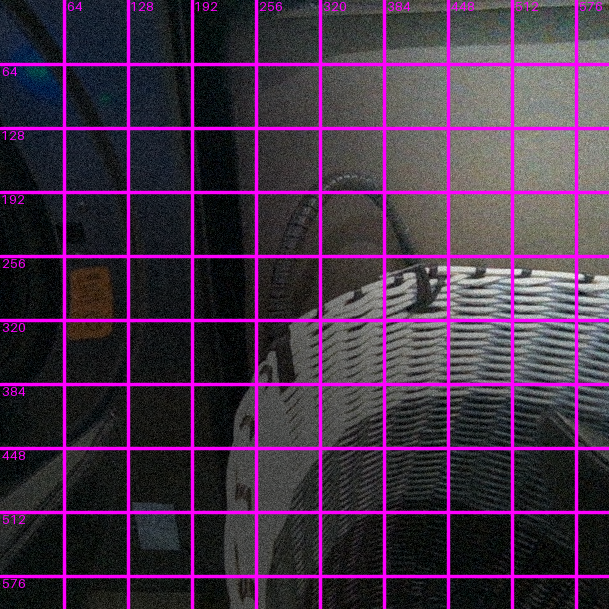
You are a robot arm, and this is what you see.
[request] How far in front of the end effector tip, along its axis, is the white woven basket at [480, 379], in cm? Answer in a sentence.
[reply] That'd be 25.0 cm.
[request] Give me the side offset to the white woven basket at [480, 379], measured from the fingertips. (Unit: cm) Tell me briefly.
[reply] Just about 15.7 cm right.
